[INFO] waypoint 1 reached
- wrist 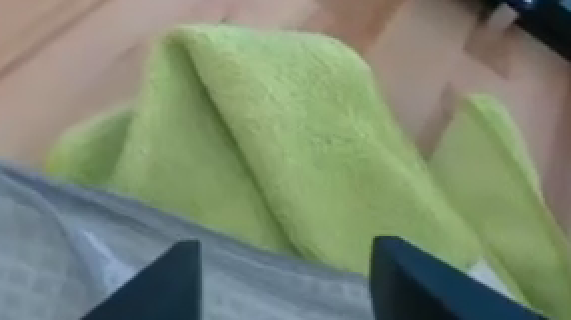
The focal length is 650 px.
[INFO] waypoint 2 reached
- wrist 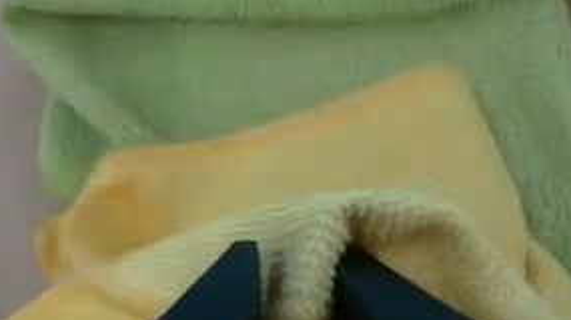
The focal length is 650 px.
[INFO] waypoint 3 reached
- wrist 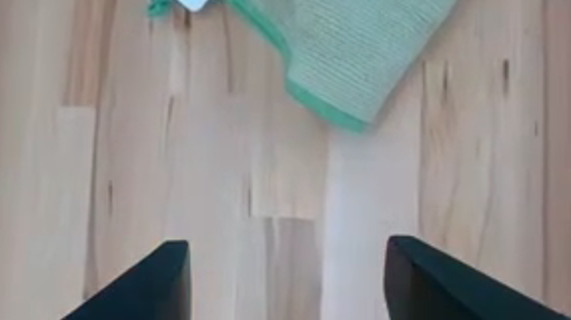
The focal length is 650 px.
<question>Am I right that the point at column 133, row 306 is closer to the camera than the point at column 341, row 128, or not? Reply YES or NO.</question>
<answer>YES.</answer>
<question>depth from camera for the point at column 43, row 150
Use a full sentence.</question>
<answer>The point at column 43, row 150 appears at a camera distance of 36.1 cm.</answer>
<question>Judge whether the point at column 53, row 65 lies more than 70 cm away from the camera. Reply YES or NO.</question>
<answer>NO.</answer>
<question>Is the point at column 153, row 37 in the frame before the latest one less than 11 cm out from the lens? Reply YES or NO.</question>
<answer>NO.</answer>
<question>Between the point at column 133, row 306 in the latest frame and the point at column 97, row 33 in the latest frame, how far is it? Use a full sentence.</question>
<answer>The distance from the point at column 97, row 33 in the latest frame to the point at column 133, row 306 in the latest frame is 31.0 cm.</answer>
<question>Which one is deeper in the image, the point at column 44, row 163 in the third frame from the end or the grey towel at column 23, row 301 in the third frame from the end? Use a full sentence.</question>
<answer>From the camera's viewpoint, the farther of the grey towel at column 23, row 301 in the third frame from the end and the point at column 44, row 163 in the third frame from the end is the point at column 44, row 163 in the third frame from the end.</answer>
